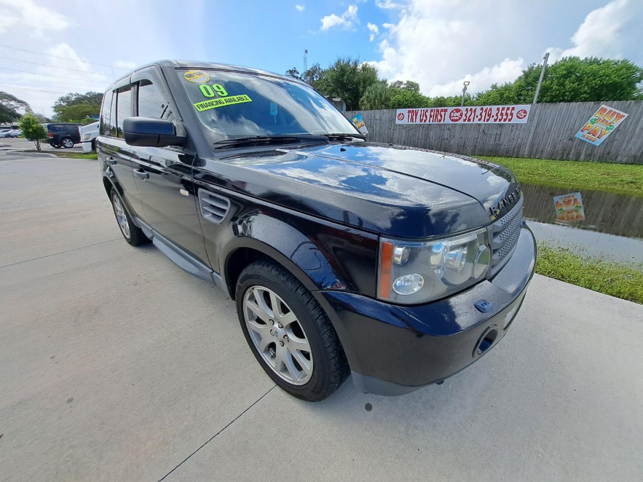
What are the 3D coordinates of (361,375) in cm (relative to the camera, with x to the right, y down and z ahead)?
(18, 60, 131)

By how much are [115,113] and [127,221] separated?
3.98 feet

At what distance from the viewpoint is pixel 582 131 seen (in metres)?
10.4

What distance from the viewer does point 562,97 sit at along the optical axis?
27719 millimetres

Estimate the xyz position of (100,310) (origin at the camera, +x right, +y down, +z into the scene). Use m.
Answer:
(-1.85, 0.58, 2.46)

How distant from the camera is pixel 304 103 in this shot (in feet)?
8.25

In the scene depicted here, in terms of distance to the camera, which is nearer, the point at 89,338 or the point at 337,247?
the point at 337,247

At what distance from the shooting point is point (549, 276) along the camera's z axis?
2922 mm

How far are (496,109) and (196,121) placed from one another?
1313 centimetres

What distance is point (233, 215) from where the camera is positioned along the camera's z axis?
1.60 metres

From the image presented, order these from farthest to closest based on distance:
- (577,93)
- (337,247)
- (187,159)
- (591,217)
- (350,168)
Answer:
(577,93)
(591,217)
(187,159)
(350,168)
(337,247)

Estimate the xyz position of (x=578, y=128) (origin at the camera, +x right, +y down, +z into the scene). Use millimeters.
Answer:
(9125, -3981, 10406)

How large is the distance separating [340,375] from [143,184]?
229 centimetres

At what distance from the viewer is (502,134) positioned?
38.2 feet

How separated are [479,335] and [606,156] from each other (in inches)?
524

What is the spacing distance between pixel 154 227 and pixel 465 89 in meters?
25.1

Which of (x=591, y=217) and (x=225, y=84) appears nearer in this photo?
(x=225, y=84)

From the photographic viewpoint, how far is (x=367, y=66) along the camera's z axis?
26031 mm

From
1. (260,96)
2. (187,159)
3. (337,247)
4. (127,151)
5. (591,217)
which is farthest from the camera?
(591,217)

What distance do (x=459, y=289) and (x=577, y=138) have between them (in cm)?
1322

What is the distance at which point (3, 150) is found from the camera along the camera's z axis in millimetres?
21281

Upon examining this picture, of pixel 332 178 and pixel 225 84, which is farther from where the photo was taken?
pixel 225 84

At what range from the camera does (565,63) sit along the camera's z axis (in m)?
28.5
